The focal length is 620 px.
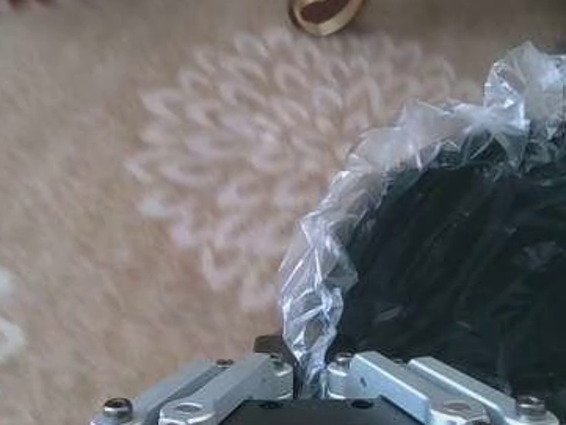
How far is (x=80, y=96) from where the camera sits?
0.662m

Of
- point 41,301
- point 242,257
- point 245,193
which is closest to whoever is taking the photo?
point 41,301

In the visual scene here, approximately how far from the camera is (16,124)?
623 mm

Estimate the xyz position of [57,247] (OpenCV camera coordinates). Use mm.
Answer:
(-201, 31, 547)

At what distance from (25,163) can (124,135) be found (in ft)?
0.332

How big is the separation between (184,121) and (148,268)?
0.617 feet

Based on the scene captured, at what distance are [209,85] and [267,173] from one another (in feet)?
0.465

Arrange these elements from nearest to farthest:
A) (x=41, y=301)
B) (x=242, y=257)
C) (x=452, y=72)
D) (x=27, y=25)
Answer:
(x=41, y=301)
(x=242, y=257)
(x=27, y=25)
(x=452, y=72)

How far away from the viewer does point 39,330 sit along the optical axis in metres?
0.498

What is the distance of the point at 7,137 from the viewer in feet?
2.005

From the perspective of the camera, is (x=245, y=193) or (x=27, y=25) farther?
(x=27, y=25)

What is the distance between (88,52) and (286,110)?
0.781 ft

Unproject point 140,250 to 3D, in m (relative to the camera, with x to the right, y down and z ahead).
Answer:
(-0.129, 0.034, 0.558)

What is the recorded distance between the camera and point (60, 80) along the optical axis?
2.198 feet

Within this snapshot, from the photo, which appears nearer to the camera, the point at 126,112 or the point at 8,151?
the point at 8,151

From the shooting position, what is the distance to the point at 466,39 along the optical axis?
2.736 feet

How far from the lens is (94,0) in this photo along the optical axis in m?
0.764

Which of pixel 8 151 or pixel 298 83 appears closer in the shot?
pixel 8 151

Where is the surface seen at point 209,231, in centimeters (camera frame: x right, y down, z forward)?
(-6.9, 1.8, 58.2)

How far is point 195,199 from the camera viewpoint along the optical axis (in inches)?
23.72

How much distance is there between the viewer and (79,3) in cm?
75.5

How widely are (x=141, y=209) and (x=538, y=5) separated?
681 millimetres

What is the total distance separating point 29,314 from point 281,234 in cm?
23.5
